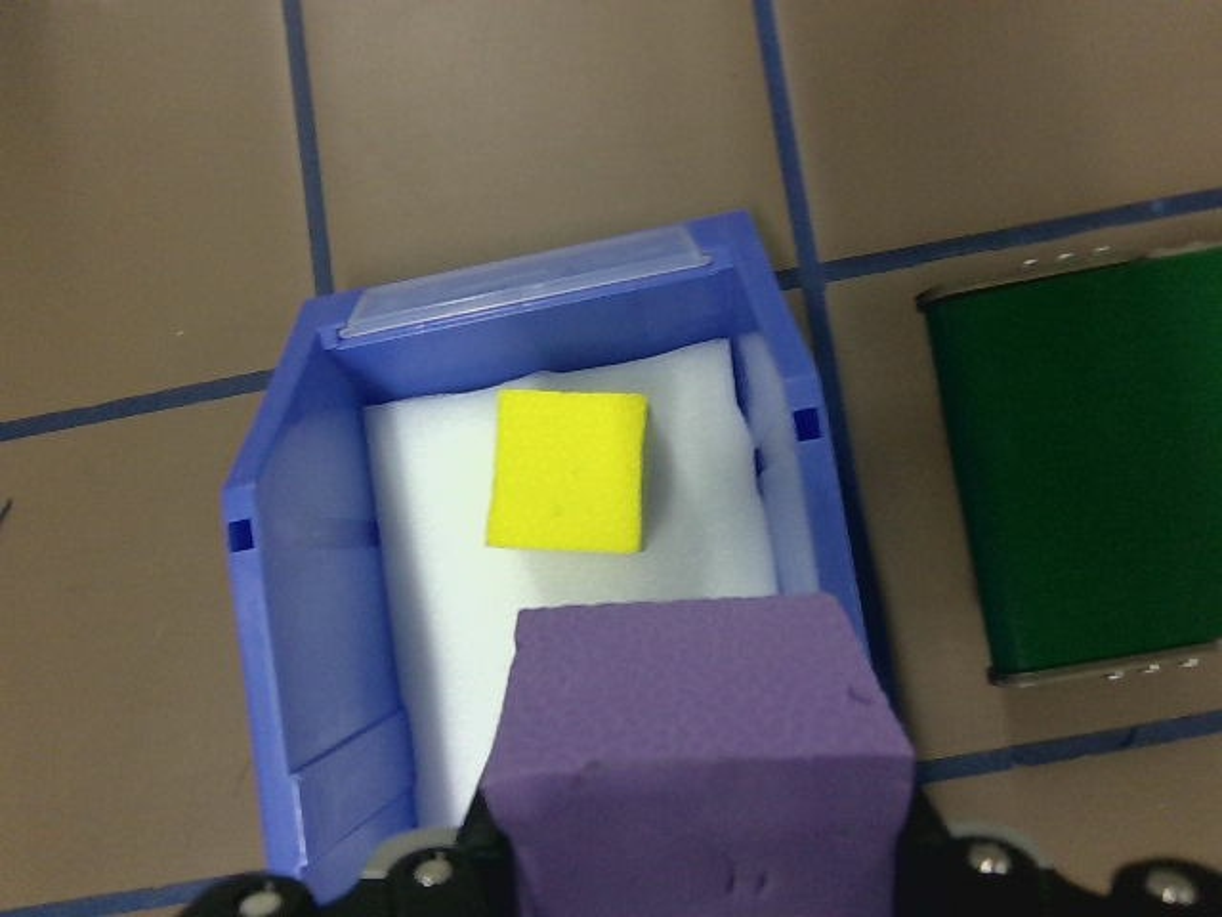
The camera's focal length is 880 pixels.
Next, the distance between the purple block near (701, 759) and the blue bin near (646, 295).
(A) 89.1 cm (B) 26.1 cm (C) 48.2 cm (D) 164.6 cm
B
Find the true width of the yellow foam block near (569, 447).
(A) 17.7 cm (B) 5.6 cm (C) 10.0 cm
B
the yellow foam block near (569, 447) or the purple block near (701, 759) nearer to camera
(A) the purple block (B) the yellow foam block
A
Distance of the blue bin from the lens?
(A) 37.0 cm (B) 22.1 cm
A
